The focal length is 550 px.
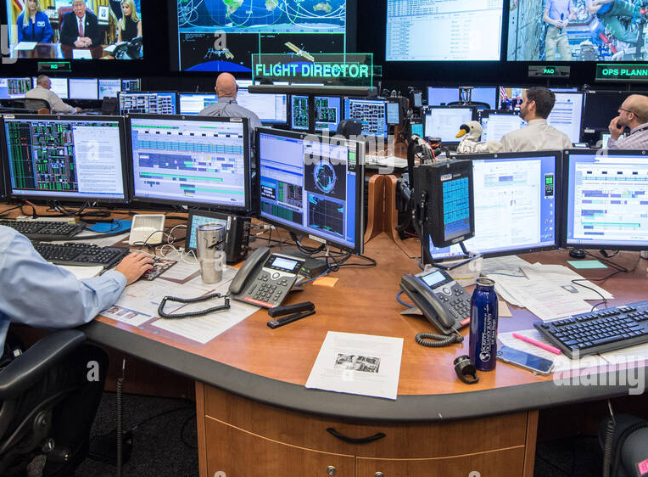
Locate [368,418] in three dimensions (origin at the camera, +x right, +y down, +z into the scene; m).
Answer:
(0.10, 0.39, 1.24)

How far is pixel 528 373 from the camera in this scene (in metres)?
1.38

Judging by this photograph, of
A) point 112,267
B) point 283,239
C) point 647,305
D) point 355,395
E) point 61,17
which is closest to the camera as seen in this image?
point 355,395

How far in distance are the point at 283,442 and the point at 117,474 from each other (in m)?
1.09

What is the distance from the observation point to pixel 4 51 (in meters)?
8.34

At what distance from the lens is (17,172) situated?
2555 mm

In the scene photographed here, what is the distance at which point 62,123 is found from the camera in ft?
8.04

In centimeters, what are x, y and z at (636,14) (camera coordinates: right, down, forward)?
(334, -238, 557)

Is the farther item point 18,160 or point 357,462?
point 18,160

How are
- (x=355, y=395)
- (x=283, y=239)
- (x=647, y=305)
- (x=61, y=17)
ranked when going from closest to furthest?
(x=355, y=395), (x=647, y=305), (x=283, y=239), (x=61, y=17)

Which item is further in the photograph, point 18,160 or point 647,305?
point 18,160

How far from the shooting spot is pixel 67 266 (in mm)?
2066

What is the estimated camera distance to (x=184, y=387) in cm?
274

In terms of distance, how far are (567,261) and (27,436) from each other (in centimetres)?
190

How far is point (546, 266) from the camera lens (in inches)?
81.7

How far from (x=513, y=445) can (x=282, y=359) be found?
2.01 ft

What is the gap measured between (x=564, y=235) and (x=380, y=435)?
1107mm

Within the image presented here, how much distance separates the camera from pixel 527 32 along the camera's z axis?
21.4ft

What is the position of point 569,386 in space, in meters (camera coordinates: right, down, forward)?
(0.59, 0.35, 1.34)

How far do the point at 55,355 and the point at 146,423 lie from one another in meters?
1.20

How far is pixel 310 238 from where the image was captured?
7.91 ft

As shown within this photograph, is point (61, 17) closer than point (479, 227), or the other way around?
point (479, 227)

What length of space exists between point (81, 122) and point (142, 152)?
0.30m
